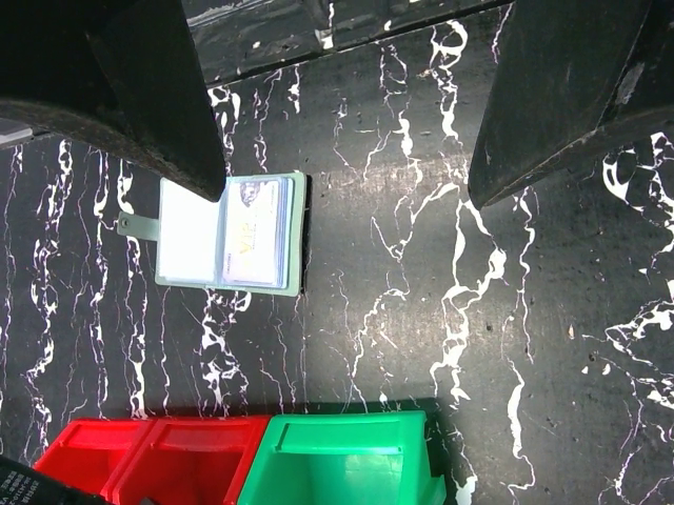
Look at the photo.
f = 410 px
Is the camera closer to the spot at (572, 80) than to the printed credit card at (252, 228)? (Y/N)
Y
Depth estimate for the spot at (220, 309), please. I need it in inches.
14.9
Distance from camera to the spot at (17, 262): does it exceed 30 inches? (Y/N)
N
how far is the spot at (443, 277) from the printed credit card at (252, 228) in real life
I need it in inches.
6.5
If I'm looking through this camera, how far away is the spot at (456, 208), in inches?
11.7
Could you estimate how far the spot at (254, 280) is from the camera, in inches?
13.8
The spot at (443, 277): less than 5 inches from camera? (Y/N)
N
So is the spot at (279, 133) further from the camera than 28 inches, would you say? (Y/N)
N
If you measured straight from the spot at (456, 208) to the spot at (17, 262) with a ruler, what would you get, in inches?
21.3
